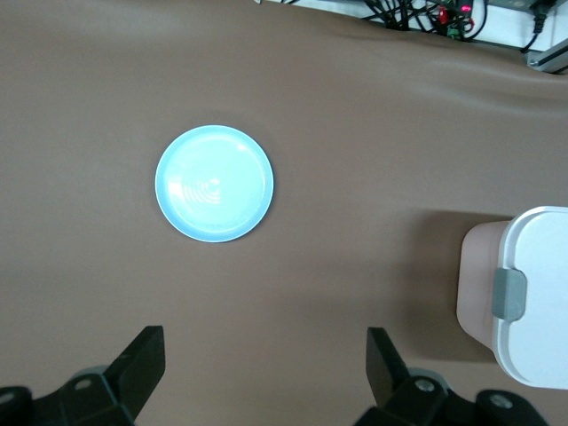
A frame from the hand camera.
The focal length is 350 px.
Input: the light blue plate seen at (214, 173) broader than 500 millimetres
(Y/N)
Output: N
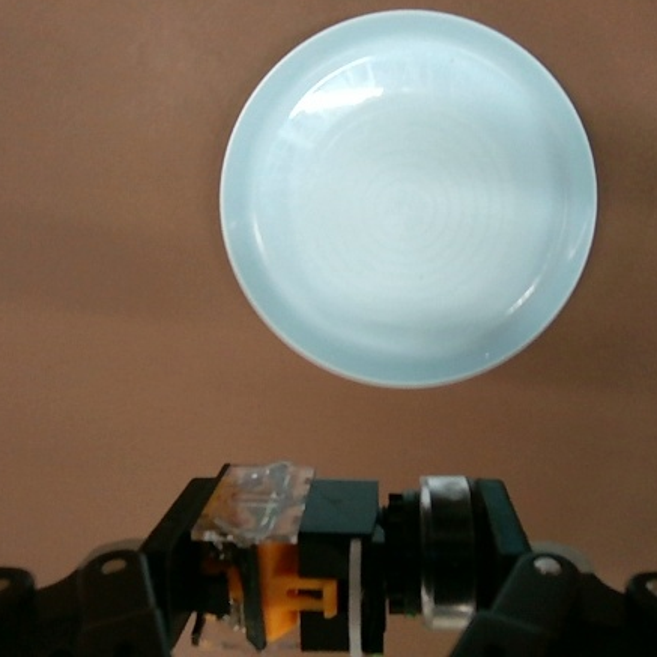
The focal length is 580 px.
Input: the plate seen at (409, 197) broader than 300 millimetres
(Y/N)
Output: N
